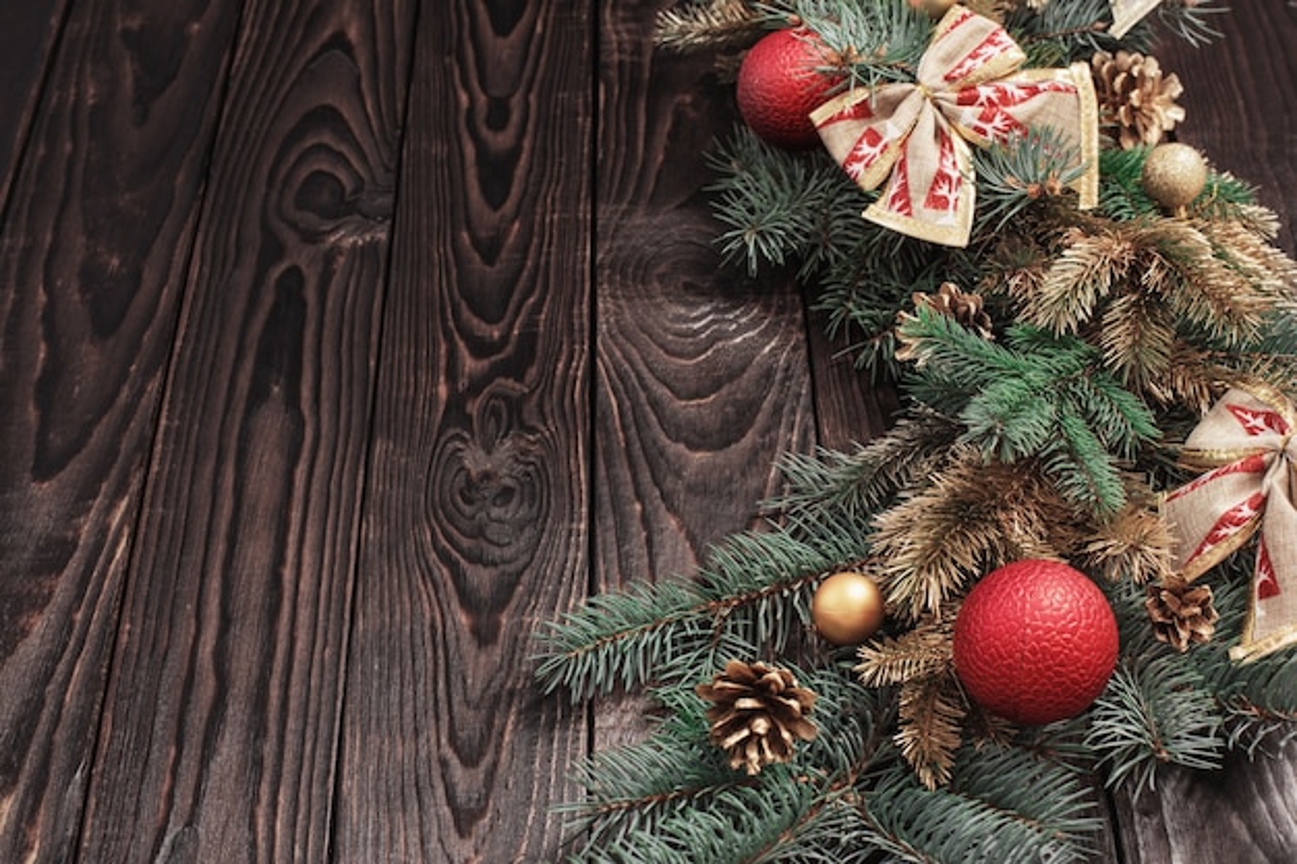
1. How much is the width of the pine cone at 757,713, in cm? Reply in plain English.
Edge to edge, the pine cone at 757,713 spans 4.9 cm.
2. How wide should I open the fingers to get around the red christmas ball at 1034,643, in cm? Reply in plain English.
For the red christmas ball at 1034,643, the width is 7.8 cm.
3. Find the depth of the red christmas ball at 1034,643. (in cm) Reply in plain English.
Looking through the camera, the red christmas ball at 1034,643 is about 105.9 cm away.
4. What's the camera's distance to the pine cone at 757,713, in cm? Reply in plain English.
The pine cone at 757,713 appears at a camera distance of 108.9 cm.
